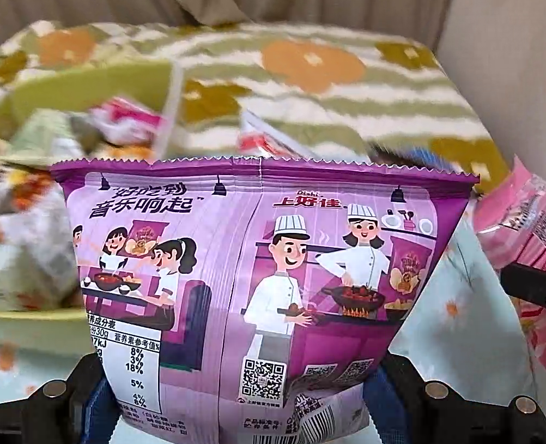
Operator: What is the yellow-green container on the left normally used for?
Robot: It is used for holding and storing things.
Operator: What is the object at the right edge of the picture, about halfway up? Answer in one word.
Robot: Bag
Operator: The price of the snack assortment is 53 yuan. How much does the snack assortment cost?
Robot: The snack assortment costs 53 yuan.
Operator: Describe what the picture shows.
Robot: A gripper holds up a purple snack bag printed with cartoon chefs, with a yellow-green container of packets and a patterned cloth behind it.
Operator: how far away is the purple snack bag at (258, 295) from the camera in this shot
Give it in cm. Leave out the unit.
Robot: 6.7
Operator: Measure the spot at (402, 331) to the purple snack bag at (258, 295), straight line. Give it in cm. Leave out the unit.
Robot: 24.3
